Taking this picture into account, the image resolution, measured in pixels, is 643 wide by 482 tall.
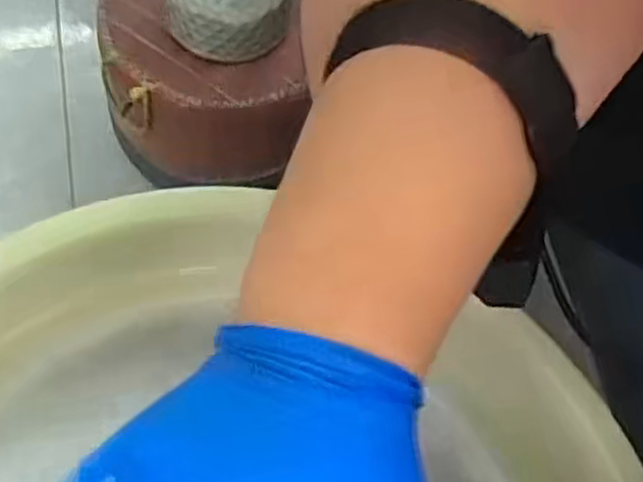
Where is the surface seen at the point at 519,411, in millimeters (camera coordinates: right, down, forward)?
(114, 97, 483)

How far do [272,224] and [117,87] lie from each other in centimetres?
56.1

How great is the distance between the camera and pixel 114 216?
16.93 inches

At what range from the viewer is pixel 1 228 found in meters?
0.983

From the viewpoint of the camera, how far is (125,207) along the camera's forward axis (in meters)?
0.432

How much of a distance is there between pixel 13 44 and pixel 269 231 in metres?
0.991

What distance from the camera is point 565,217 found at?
1.508 feet

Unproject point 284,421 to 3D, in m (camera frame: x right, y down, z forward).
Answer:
(-0.011, 0.051, 0.237)

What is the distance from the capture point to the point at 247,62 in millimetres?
788

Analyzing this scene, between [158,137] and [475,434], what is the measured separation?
485mm

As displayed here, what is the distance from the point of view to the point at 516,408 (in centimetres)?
48.2

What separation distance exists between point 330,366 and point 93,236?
229mm

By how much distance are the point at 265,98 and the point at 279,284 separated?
1.762ft

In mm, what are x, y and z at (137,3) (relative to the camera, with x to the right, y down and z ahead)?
(-194, -251, 809)

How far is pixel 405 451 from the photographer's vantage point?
9.46 inches

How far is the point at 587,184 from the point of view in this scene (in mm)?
451

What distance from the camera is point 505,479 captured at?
47.2 centimetres
